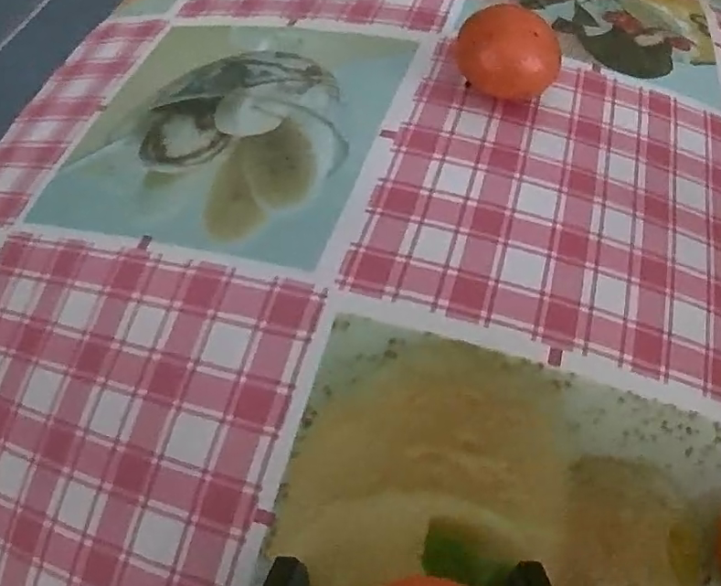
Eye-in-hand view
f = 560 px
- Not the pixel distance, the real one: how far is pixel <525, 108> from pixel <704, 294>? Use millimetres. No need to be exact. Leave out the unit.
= 88
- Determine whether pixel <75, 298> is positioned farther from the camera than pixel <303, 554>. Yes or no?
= Yes
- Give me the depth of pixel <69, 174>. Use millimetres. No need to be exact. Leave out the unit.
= 187
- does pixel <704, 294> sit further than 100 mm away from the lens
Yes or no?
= Yes
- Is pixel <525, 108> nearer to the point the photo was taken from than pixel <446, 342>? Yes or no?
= No
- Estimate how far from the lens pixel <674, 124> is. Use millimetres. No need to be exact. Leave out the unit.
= 184
